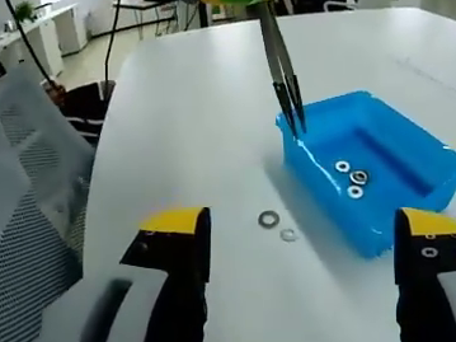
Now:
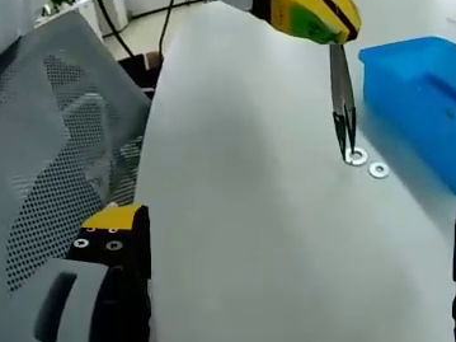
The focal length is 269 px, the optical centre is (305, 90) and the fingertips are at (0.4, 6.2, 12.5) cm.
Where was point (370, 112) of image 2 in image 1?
[289, 171]
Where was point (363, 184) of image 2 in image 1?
[274, 247]
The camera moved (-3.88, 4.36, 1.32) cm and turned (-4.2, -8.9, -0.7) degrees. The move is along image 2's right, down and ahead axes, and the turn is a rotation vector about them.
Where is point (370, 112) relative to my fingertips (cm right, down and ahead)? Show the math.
Match in image 1: (289, 171)
Lens distortion: small
Corrected for the turn = (289, 171) rotated by (4.2, 8.9, 0.7) degrees = (330, 150)
Disparity in x = 330 - 370 = -40 px
Pixels from centre = 330 - 305 = 25 px
Depth = (focal length * move right - pixels from centre * move ahead) / disparity = (269 * (-3.88) - 25 * 1.32) / (-40) = (-1043.72 - 33) / (-40) = -1076.72 / (-40) = 26.9 cm
Right of the camera: about 6.7 cm
Down from the camera: about 2.2 cm
From the fingertips = (right, down, depth) - fingertips = (6.7, 2.2, 26.9) - (0.4, 6.2, 12.5) = (6.3, -4.0, 14.4) cm
Between the fingers? no
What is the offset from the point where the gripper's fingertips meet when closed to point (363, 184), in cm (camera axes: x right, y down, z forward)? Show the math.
Match in image 1: (274, 247)
Lens distortion: too large to triangulate
Estimated depth: about 19.0 cm
Right of the camera: about 4.4 cm
Down from the camera: about 7.1 cm
From the fingertips = (right, down, depth) - fingertips = (4.4, 7.1, 19.0) - (0.4, 6.2, 12.5) = (4.0, 0.9, 6.5) cm
Between the fingers? no
